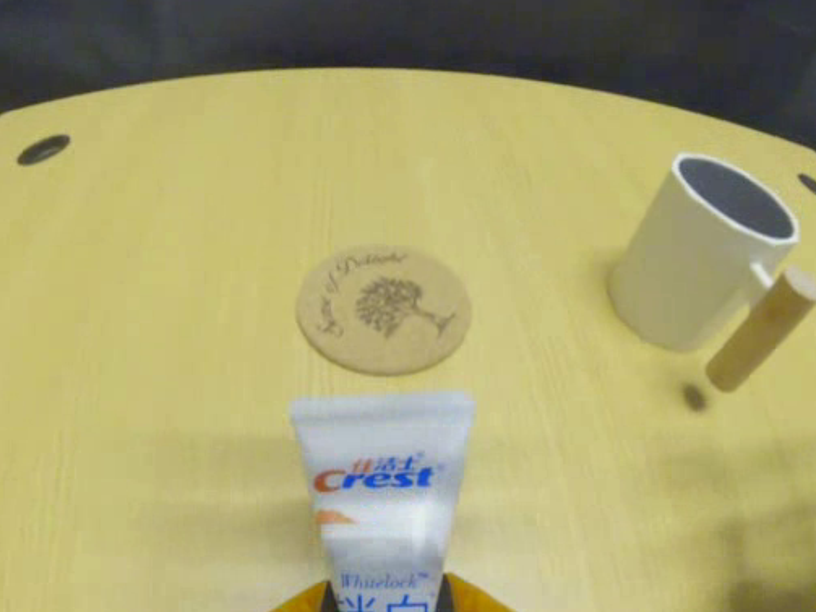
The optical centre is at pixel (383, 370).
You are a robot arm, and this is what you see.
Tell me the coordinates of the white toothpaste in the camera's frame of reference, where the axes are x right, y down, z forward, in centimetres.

-0.1, 1.8, 11.3

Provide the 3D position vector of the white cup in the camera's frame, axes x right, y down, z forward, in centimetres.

16.1, -7.3, 20.7

